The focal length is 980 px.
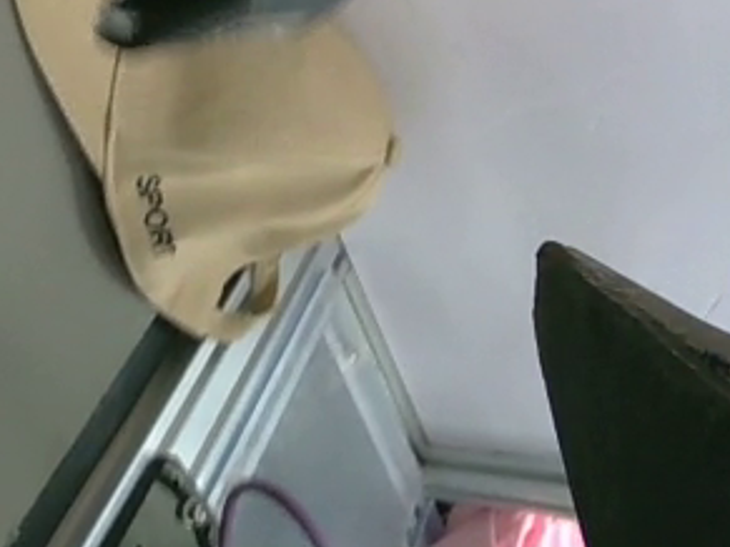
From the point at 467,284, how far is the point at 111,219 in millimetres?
277

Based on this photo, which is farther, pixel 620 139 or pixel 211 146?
pixel 620 139

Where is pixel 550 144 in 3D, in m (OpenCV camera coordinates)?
(0.102, -0.073, 0.557)

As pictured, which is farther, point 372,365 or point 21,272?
point 372,365

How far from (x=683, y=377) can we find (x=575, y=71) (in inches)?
17.22

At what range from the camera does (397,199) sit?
2.068 feet

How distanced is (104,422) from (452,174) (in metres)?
0.255

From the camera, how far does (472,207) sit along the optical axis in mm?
614

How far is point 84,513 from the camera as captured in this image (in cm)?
45.8

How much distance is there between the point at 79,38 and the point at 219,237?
0.389ft

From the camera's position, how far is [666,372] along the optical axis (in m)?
0.107

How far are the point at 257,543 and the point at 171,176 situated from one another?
24.9 cm

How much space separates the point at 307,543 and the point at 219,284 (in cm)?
20.0

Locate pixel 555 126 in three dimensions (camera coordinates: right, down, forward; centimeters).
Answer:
(10.3, -8.1, 54.7)

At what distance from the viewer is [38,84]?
42.0cm

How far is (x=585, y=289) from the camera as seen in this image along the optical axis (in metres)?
0.131

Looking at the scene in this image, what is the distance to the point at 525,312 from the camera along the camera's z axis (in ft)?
2.196

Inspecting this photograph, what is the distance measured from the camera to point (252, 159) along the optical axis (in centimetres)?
46.4

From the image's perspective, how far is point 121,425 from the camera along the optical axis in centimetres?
48.7

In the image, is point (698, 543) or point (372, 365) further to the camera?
point (372, 365)

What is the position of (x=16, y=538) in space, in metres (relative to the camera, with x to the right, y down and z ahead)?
(-0.152, 0.115, 0.426)

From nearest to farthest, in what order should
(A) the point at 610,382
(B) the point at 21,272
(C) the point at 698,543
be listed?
1. (C) the point at 698,543
2. (A) the point at 610,382
3. (B) the point at 21,272

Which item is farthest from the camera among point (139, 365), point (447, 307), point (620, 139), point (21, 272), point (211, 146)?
point (447, 307)
